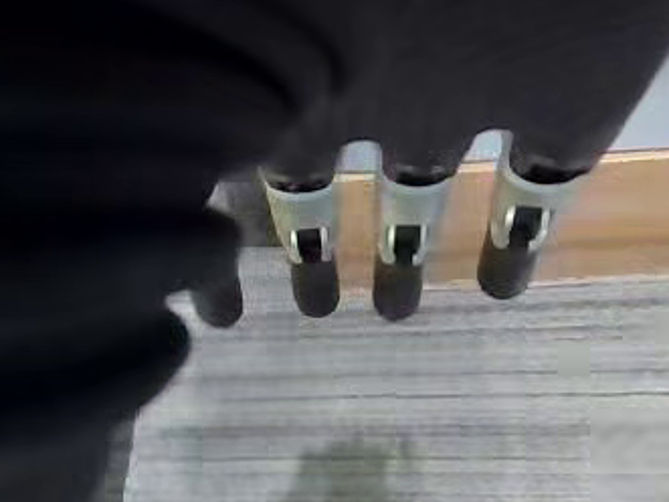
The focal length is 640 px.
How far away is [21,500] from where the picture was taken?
0.198 ft

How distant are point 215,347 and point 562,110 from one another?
0.52 meters

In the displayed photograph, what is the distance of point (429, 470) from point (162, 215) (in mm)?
509

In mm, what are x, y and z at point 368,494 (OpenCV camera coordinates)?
(30, 210, 525)

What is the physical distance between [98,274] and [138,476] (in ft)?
1.81

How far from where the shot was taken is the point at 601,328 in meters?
0.56

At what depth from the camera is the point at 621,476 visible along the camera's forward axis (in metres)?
0.51

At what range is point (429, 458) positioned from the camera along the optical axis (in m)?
0.53

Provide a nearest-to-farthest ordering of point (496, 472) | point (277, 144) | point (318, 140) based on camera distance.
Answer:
point (277, 144) < point (318, 140) < point (496, 472)

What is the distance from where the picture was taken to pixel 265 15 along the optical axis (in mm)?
67

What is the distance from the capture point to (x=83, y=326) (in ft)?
0.20

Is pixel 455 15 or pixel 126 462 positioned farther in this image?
pixel 126 462

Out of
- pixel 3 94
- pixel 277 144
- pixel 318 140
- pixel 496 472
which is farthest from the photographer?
pixel 496 472

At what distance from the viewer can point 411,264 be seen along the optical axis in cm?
21.5

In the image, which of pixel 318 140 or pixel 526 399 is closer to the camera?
pixel 318 140

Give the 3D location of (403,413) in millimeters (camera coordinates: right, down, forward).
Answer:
(61, 145, 552)

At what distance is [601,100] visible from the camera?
0.350 feet

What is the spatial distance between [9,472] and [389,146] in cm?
8.7

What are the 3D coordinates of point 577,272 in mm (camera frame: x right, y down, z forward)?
(220, 21, 591)

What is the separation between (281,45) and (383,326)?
0.53 m

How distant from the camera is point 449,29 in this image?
8.7 centimetres

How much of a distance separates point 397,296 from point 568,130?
0.402 feet

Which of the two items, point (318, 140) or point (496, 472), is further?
point (496, 472)
